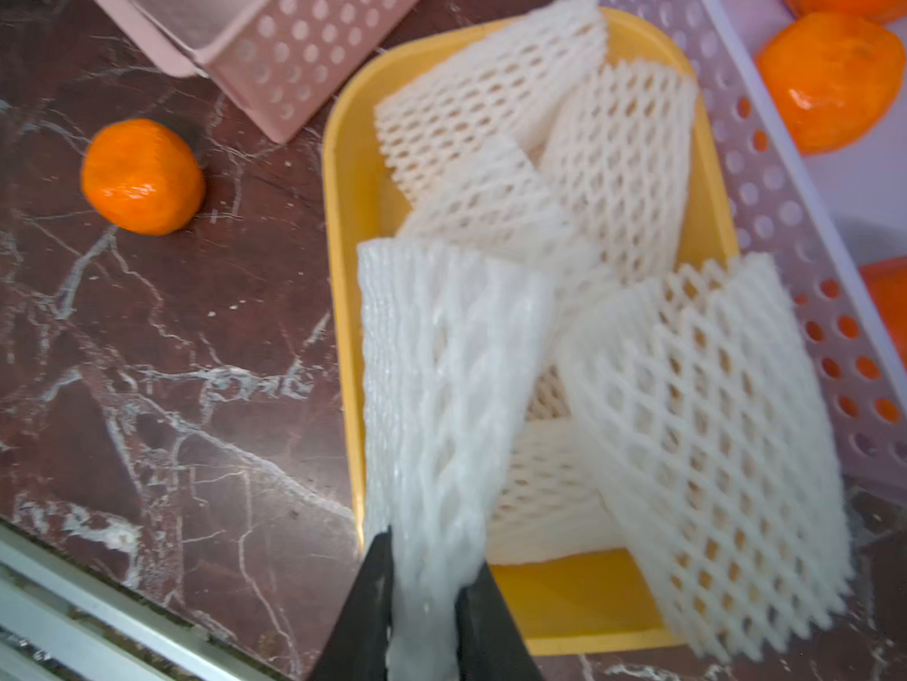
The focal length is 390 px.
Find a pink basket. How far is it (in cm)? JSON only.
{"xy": [278, 43], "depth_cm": 19.8}
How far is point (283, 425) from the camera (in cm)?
23.7
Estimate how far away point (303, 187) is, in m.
0.25
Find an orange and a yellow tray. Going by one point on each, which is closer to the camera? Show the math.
Orange: pixel (142, 176), depth ≈ 22.0 cm
Yellow tray: pixel (579, 602), depth ≈ 15.9 cm
Compare the depths: 15.9 < 22.0
Closer to the camera: yellow tray
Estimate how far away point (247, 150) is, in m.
0.26
